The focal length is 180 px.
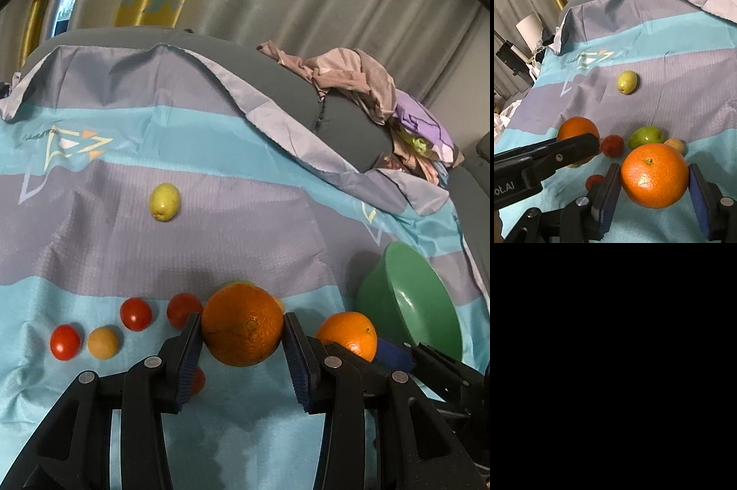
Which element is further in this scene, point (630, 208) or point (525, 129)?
point (525, 129)

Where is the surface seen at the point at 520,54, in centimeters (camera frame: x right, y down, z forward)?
(-82.3, -53.6, 124.2)

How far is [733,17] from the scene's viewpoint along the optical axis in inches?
11.84

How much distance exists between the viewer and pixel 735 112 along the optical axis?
6.30 inches

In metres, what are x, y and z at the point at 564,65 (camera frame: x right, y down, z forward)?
(-0.174, -0.181, 0.548)

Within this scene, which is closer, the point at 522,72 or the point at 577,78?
the point at 577,78

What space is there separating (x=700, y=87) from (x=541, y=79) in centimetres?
53.1

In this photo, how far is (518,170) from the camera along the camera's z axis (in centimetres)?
7.5

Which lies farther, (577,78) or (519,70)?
(519,70)

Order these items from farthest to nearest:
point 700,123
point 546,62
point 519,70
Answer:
1. point 519,70
2. point 546,62
3. point 700,123

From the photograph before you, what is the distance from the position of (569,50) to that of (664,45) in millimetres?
405

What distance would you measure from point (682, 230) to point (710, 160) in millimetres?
77

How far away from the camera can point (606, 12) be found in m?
0.498

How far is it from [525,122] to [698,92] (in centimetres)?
42.2

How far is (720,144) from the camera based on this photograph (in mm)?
157

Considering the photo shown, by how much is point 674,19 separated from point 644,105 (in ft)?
1.025

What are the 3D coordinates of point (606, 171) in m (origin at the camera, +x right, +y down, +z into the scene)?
(-0.014, 0.068, 0.234)

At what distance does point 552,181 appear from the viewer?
26.1 cm

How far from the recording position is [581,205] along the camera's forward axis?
7.7 cm

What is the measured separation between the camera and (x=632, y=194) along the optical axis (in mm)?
101

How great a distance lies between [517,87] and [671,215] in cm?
225.0

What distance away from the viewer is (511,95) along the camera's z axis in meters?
2.085

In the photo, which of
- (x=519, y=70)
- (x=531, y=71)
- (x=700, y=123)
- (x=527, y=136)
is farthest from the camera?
(x=519, y=70)
